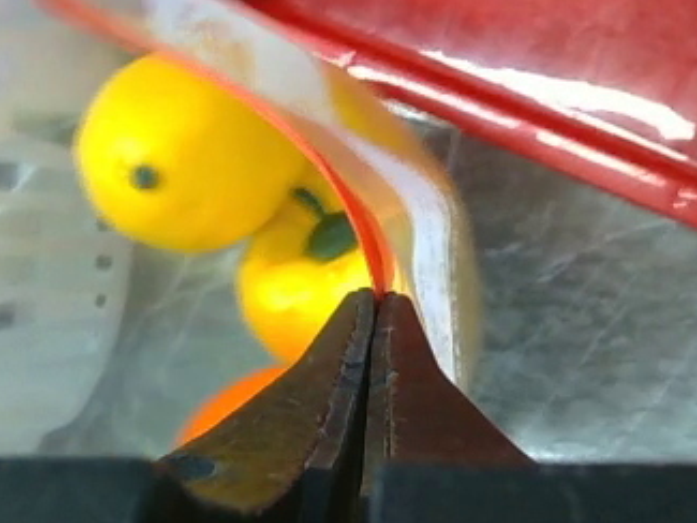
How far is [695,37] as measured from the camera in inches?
13.55

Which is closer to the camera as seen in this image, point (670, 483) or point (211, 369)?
point (670, 483)

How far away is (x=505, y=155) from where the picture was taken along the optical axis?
391 mm

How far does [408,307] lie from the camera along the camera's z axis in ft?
0.443

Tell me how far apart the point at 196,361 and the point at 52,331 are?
7.8 centimetres

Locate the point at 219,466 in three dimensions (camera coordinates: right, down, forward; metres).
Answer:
(-0.011, 0.018, 0.077)

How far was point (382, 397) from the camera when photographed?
97mm

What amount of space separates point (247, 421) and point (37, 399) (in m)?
0.408

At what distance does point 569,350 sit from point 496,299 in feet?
0.135

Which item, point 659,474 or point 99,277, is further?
point 99,277

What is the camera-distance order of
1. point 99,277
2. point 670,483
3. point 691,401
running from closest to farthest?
point 670,483, point 691,401, point 99,277

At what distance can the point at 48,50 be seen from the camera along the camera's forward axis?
16.90 inches

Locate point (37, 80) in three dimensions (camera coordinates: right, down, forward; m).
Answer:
(-0.152, -0.090, 0.420)

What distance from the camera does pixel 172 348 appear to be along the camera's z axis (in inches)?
19.21

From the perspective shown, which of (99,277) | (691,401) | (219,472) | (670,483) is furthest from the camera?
(99,277)

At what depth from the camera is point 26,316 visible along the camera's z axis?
0.428 metres

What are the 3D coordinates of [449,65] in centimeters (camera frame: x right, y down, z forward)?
(4.8, -9.4, 39.8)

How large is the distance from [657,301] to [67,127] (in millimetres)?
302

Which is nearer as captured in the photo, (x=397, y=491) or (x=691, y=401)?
(x=397, y=491)

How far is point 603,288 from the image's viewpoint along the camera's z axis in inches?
14.54

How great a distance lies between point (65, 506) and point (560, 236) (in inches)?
14.21

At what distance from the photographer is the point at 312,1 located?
436 mm

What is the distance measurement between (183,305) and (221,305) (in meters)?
0.027
